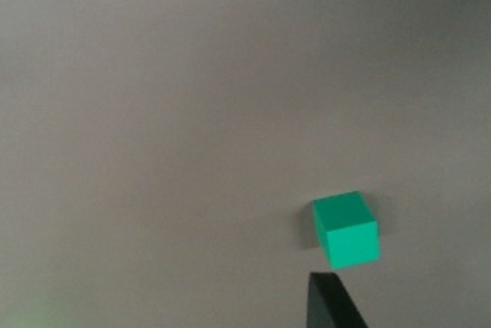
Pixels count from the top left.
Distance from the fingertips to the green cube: 418mm.
